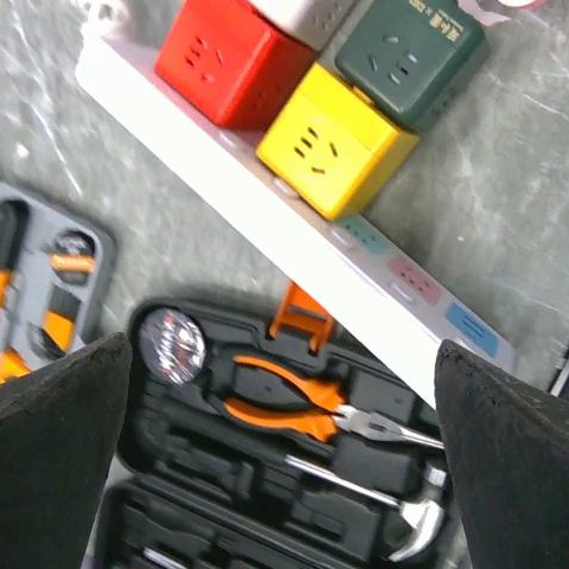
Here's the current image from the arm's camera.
Question: From the camera's view, the long white power strip @ (x=337, y=257) is not on which side of the red plug @ (x=232, y=64): right or left?
Answer: left

Question: Would a gripper moving from the socket @ (x=414, y=52) to the red plug @ (x=232, y=64) need to go rightward in the frame?
Answer: no

Question: Suppose you tipped the photo onto its side so its top edge faced right. Which of the long white power strip @ (x=337, y=257) or the red plug @ (x=232, y=64) would sit nearer the left edge?
Answer: the long white power strip

